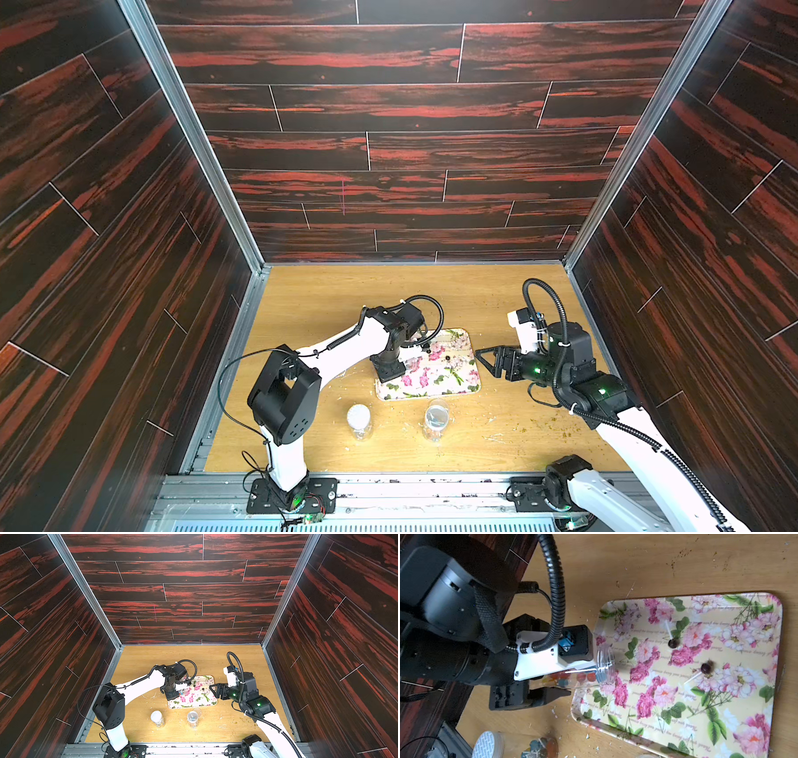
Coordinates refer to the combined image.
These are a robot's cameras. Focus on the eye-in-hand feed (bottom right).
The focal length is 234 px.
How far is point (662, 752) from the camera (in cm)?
29.9
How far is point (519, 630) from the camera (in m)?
0.267
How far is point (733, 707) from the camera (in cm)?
27.6
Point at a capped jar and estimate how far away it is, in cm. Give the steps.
Position in the image: (511, 755)
Opposite edges: (472, 752), (558, 756)
Span in the image = √((558 − 472)² + (756 − 752)²) = 86 px
True span ≈ 13.0 cm
Depth = focal length × true span ÷ span in the image = 234 × 13.0 ÷ 86 = 35.4 cm
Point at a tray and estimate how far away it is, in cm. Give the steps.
Position in the image: (695, 730)
Opposite edges: (667, 754), (687, 595)
Span in the image = √((687 − 667)² + (754 − 595)²) = 160 px
True span ≈ 21.1 cm
Depth = focal length × true span ÷ span in the image = 234 × 21.1 ÷ 160 = 30.9 cm
